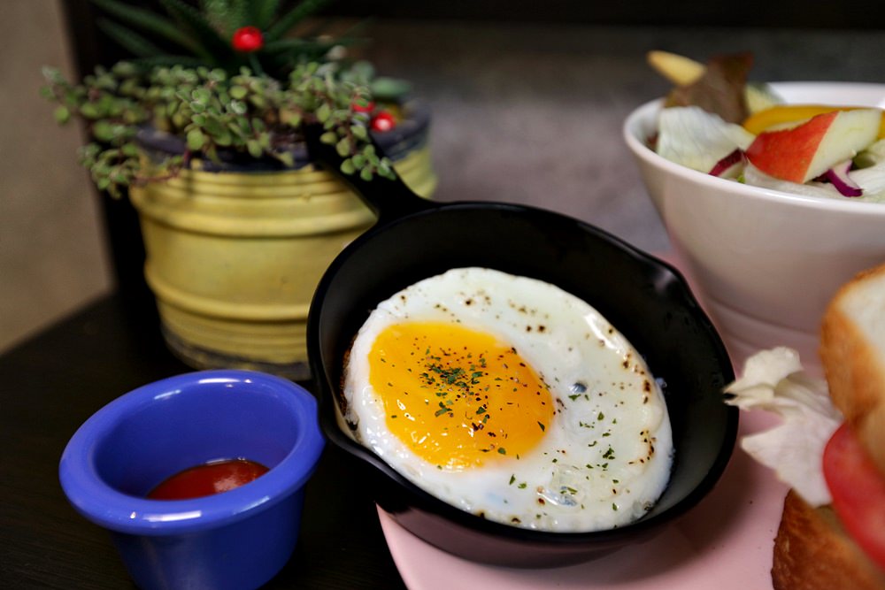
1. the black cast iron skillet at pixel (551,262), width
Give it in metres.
about 0.131 metres
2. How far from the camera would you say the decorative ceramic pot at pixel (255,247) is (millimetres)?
about 430 millimetres
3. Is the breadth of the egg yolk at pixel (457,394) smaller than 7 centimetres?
yes
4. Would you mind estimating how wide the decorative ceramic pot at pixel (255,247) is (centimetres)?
about 13.6 centimetres
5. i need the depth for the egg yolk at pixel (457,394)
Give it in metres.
about 0.367 metres
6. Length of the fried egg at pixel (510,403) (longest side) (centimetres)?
about 11.8 centimetres
